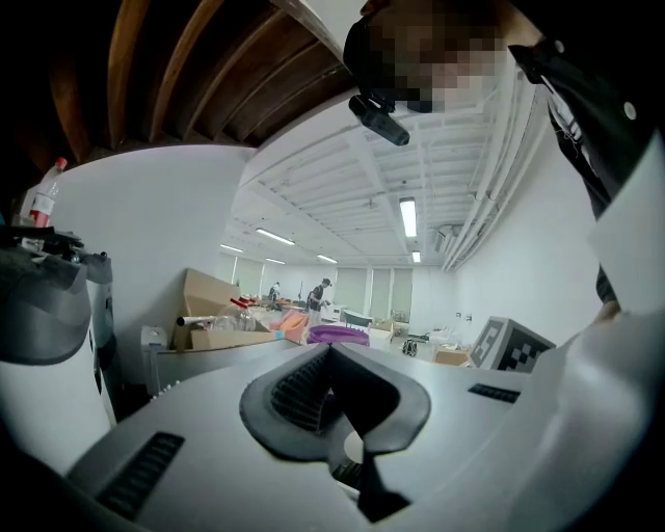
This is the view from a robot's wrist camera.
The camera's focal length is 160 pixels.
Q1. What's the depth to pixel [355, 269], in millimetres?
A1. 5305 millimetres or so.

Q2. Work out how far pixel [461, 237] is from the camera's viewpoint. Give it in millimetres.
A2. 2198 millimetres.

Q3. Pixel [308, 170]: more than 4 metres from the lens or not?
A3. No

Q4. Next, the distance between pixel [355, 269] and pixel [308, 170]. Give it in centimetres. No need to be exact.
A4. Roughly 389 centimetres.

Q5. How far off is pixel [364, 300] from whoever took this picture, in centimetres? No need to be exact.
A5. 512 centimetres or so.

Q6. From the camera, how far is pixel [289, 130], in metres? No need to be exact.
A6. 1.07 metres.

